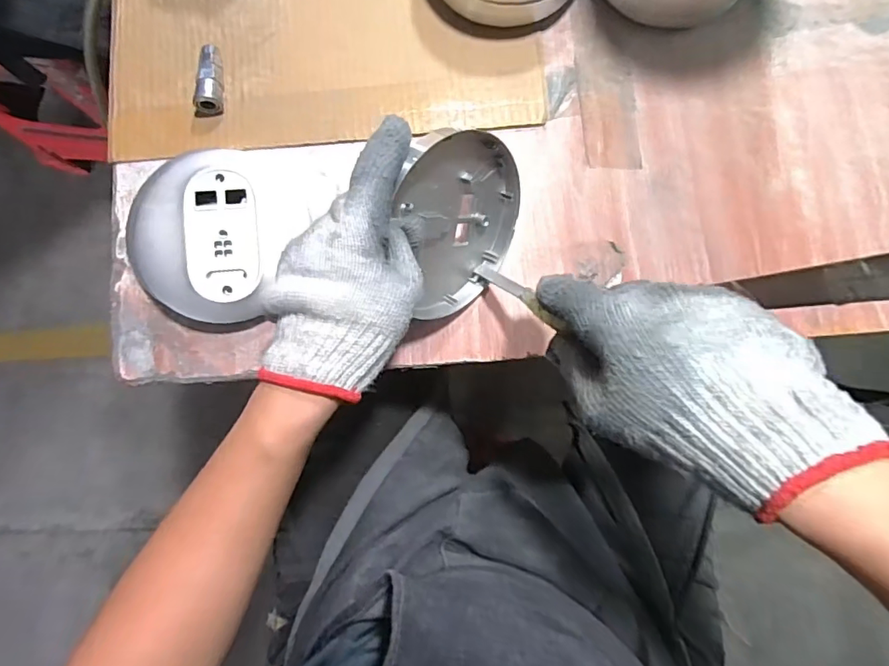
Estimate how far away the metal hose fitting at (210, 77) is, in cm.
43.9
